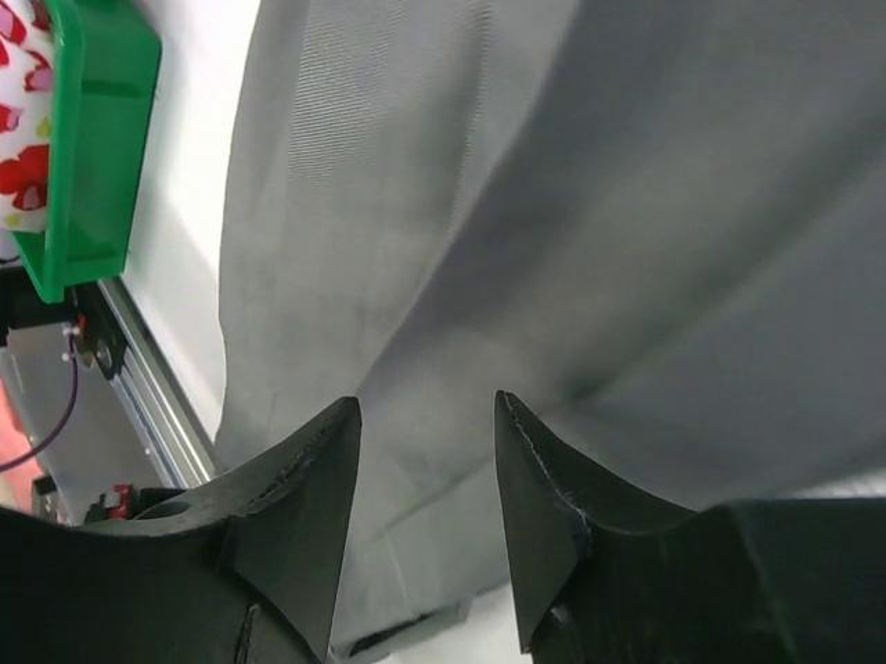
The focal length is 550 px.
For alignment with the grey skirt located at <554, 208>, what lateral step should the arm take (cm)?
right 4
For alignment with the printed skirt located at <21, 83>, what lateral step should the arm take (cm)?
left 25
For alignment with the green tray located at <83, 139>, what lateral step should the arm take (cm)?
left 23
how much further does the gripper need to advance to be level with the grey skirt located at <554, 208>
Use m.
0.06
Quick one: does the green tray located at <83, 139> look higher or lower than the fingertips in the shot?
higher
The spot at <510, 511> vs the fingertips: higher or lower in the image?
lower
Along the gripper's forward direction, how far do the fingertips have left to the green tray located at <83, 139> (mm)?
252
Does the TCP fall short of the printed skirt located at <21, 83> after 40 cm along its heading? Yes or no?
no
